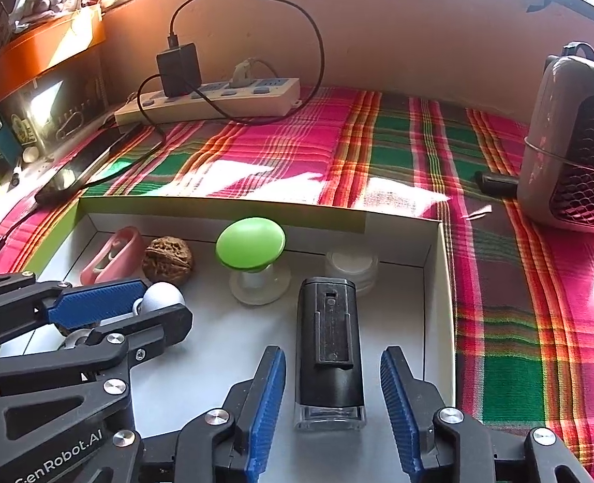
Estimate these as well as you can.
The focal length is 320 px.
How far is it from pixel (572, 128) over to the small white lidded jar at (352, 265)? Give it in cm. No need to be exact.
17

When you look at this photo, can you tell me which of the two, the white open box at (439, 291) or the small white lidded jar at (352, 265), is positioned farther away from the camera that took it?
small white lidded jar

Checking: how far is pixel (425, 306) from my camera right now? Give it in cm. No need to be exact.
15

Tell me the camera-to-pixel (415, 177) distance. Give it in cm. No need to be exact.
24

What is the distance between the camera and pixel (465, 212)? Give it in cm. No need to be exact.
20

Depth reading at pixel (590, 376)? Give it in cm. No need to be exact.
11

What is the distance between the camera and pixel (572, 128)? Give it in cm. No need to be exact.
13

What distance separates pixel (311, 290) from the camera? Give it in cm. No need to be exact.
14

